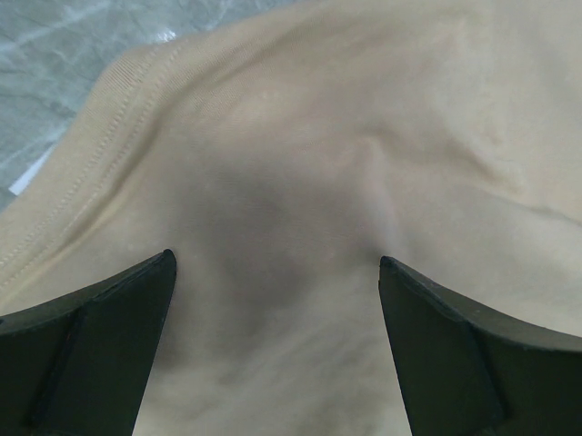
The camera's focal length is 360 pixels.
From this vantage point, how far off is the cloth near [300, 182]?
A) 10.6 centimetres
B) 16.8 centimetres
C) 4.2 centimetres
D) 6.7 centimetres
B) 16.8 centimetres
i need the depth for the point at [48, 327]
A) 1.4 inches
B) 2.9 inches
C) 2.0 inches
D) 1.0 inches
B) 2.9 inches
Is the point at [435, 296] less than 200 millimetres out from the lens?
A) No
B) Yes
B) Yes
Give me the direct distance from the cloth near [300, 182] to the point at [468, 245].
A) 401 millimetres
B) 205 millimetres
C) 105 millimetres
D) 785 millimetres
C) 105 millimetres
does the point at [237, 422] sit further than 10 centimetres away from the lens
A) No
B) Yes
B) Yes
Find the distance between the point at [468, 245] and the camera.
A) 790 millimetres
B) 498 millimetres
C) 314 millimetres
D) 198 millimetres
D) 198 millimetres
